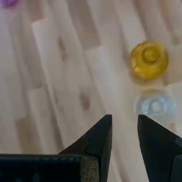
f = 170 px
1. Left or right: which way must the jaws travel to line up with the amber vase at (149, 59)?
From what I can see, right.
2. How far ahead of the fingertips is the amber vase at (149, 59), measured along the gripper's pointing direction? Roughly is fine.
Around 19 centimetres to go.
